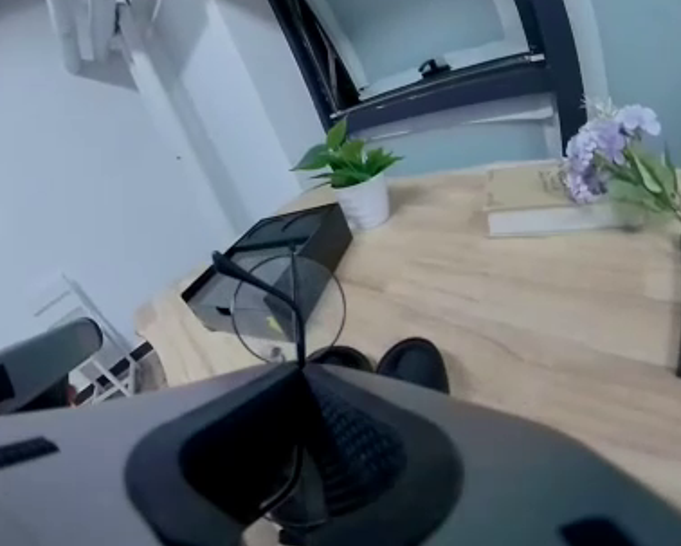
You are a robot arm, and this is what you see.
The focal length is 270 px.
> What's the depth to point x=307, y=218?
19.0 in
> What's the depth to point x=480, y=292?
12.0 in
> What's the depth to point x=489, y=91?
26.0 in
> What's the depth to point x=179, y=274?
70.2 in
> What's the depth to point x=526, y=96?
24.4 in
